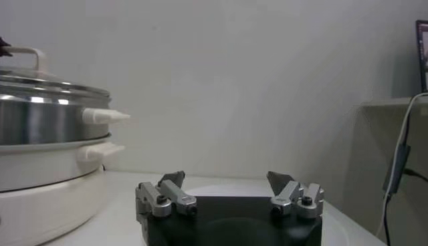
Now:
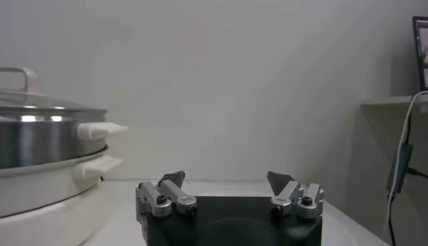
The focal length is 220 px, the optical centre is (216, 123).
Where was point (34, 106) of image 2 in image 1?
[42, 88]
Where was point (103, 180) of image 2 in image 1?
[104, 169]
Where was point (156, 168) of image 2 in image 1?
[156, 160]
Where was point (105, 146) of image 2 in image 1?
[108, 133]
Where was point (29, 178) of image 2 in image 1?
[36, 156]
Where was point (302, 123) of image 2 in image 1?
[302, 122]
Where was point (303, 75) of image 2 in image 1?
[305, 75]
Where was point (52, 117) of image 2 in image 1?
[59, 100]
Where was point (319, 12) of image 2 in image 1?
[323, 13]
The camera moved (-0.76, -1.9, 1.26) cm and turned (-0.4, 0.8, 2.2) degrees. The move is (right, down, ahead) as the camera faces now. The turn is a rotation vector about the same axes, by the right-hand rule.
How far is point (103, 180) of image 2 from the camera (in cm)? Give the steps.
In image 1: (104, 169)
Lens distortion: small
Without the rotation = (104, 169) rotated by (0.4, -0.8, -2.2) degrees = (102, 172)
Shift in y = 172 - 180 = -8 px, too small to triangulate
Depth by eye ≈ 68.5 cm
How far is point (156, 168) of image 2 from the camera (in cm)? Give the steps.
In image 1: (156, 160)
Lens distortion: small
Without the rotation = (156, 160) rotated by (0.4, -0.8, -2.2) degrees = (154, 161)
Shift in y = 161 - 168 = -7 px, too small to triangulate
Depth by eye ≈ 70.1 cm
